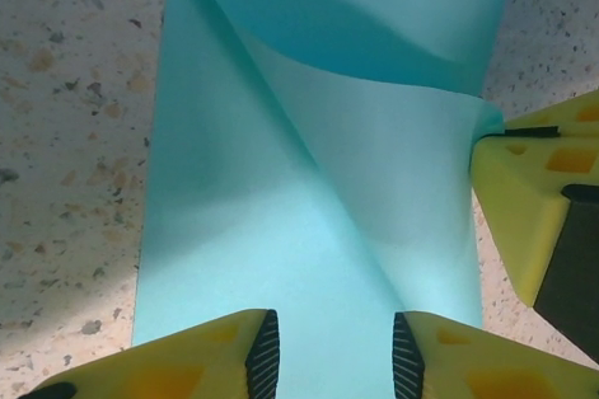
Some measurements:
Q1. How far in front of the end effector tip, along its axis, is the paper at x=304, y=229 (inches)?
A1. 1.4

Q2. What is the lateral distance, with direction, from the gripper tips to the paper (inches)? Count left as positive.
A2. +0.3

